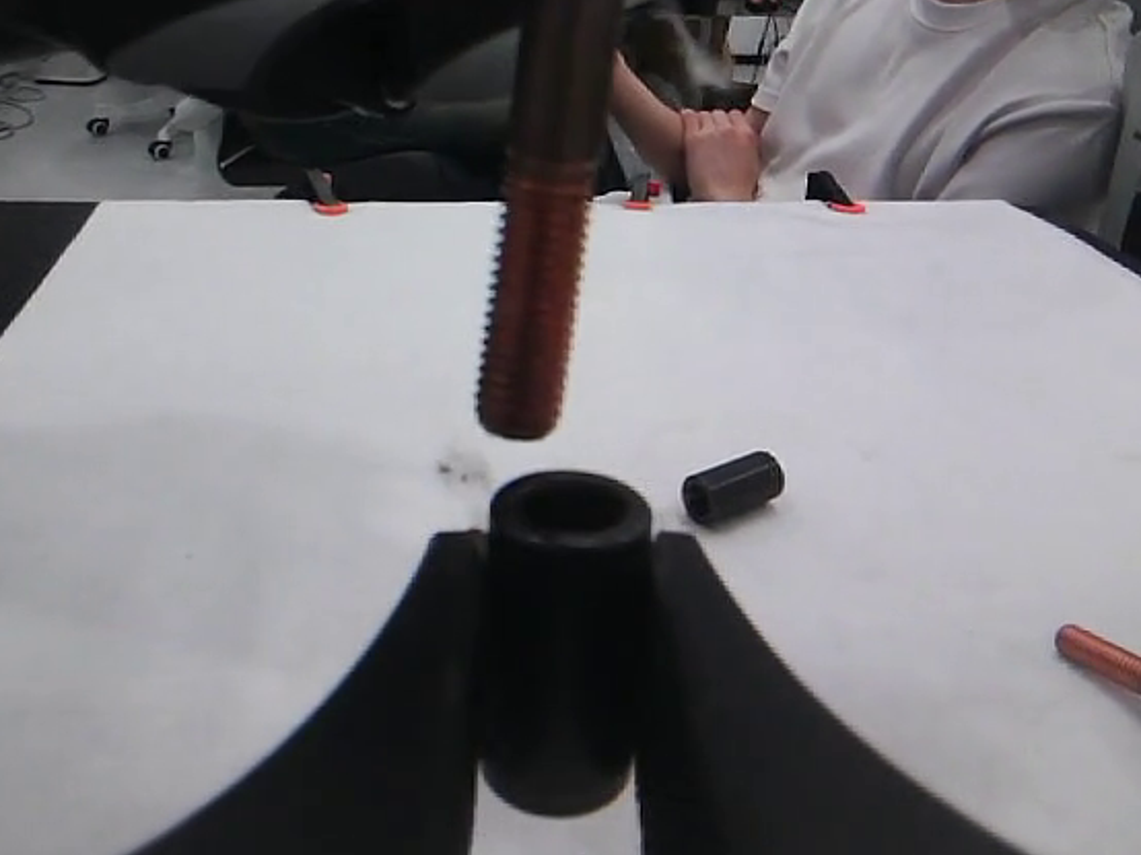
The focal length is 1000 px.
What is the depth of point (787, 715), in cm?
7.9
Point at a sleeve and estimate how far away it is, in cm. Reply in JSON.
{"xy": [567, 645], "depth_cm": 10.1}
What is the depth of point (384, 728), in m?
0.075
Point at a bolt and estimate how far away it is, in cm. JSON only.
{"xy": [532, 326], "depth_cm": 9.1}
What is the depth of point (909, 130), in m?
0.792
